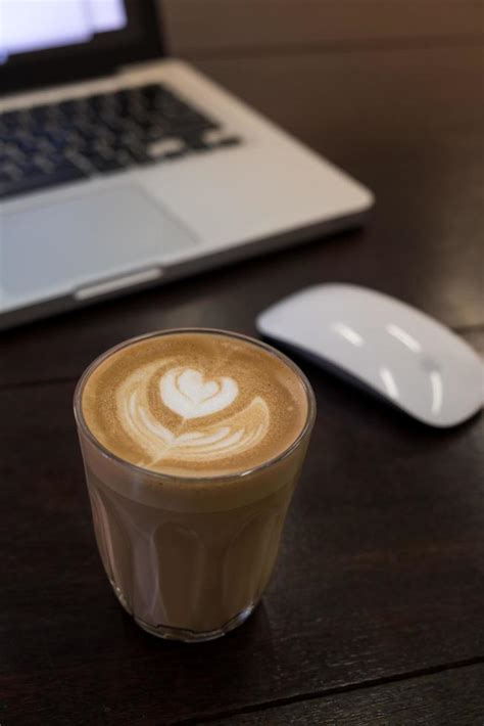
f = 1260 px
How long is the coffee crema seen at 194,403 in actual size in cm?

8.0 cm

Planning a pinch grasp on the glass of coffee on table seen at 191,473: how wide is it in cm?

7.4 cm

How long is the glass rim seen at 188,477 in cm?

8.4 cm

